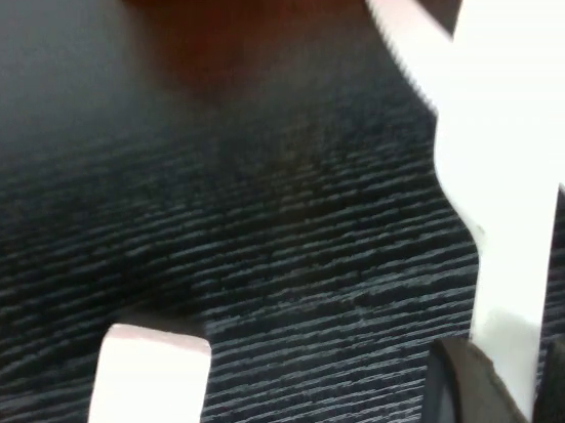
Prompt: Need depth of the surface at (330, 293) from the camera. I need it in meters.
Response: 0.243 meters

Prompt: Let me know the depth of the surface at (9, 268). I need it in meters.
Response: 0.227 meters

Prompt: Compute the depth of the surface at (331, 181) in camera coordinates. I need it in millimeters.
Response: 247 millimeters

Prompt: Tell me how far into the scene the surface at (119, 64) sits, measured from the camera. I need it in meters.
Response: 0.237 meters

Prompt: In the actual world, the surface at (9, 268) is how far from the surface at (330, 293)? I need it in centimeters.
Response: 12.1 centimeters

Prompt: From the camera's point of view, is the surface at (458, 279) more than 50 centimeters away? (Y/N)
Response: N

